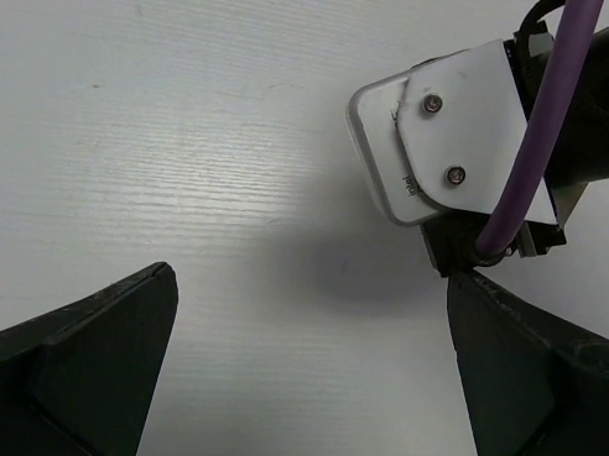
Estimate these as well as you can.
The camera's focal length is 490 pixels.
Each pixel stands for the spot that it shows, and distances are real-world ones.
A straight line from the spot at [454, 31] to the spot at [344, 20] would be 80 millimeters long.
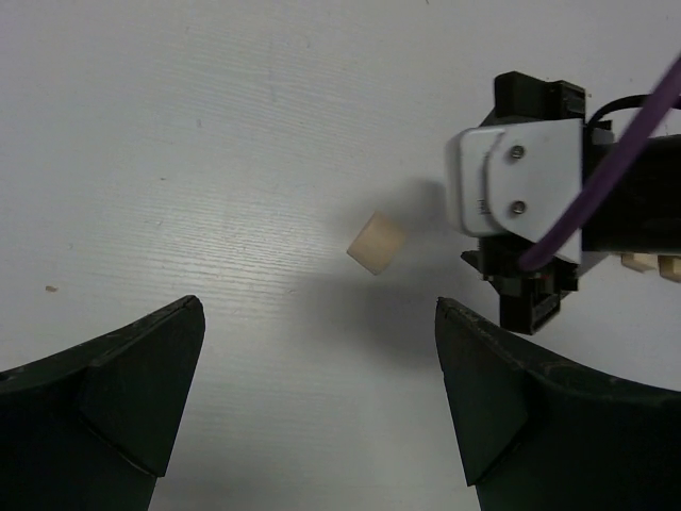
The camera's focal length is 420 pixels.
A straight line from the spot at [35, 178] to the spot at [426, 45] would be 343 millimeters long.
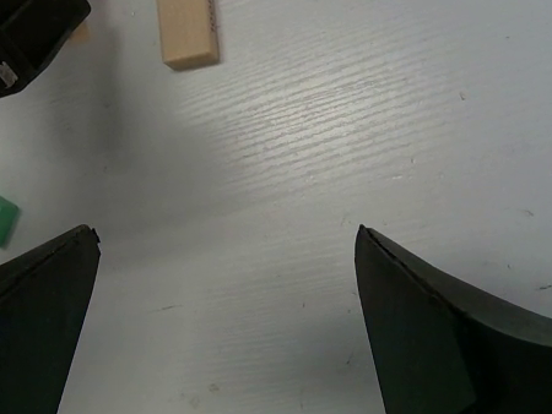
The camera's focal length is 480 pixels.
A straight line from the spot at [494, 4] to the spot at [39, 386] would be 257 millimeters long.
